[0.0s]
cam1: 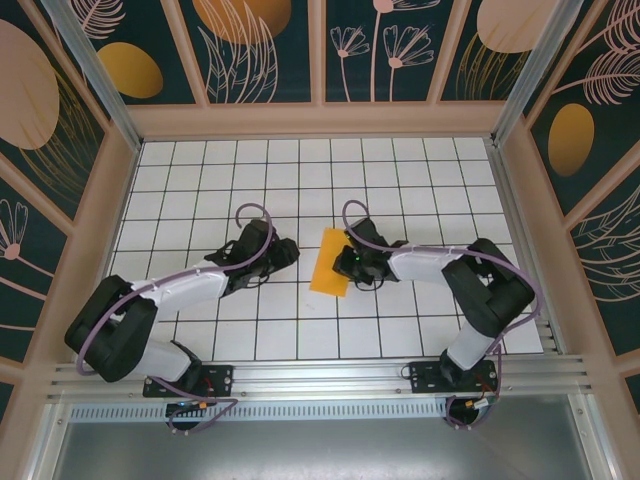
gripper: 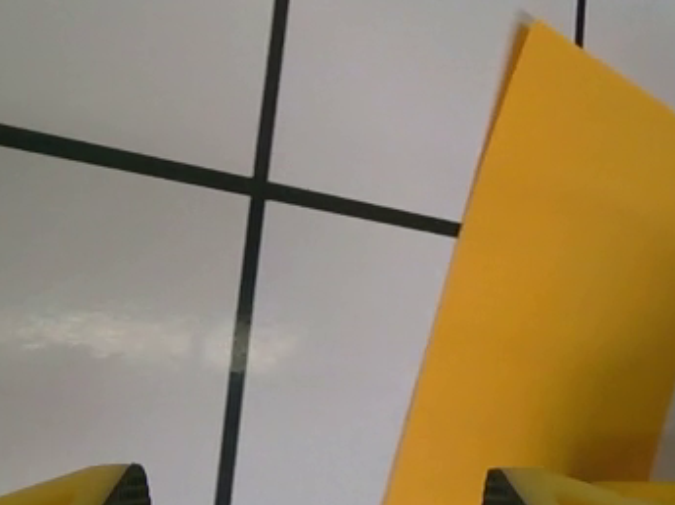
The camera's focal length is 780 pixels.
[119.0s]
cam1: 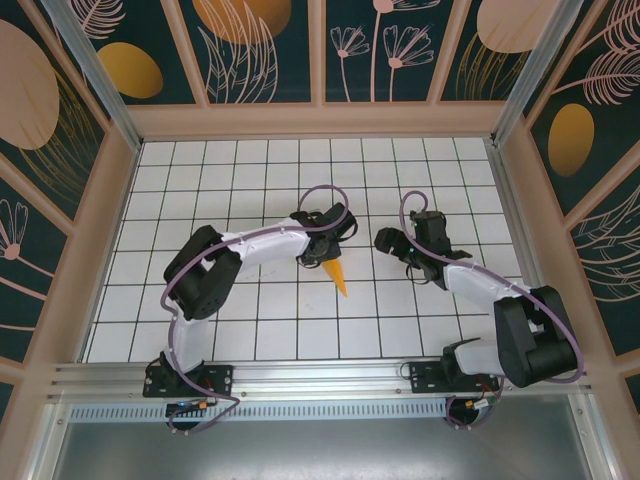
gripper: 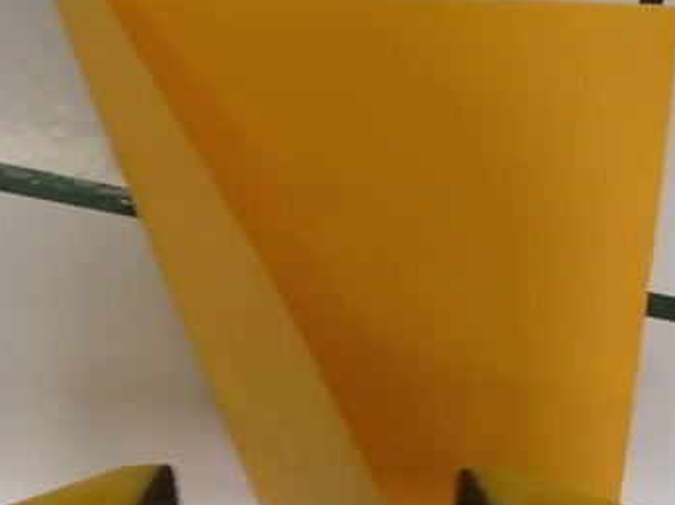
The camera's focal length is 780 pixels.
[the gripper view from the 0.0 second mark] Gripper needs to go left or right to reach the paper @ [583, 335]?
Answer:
right
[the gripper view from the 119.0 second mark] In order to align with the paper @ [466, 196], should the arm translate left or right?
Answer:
right
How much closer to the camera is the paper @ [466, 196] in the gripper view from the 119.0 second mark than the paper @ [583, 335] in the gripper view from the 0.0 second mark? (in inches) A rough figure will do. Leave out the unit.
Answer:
4
